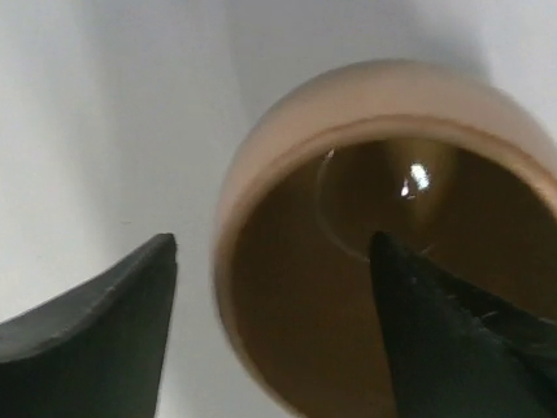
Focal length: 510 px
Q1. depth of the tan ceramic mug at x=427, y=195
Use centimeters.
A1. 18.9 cm from the camera.

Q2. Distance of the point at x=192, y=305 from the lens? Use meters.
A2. Looks like 0.231 m.

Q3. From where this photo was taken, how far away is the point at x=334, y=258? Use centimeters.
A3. 19.3 cm or so.

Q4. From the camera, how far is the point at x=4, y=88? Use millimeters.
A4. It's about 212 mm away.

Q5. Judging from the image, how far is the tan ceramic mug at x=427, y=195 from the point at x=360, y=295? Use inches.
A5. About 1.8 in.

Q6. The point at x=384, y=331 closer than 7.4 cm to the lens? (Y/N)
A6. N

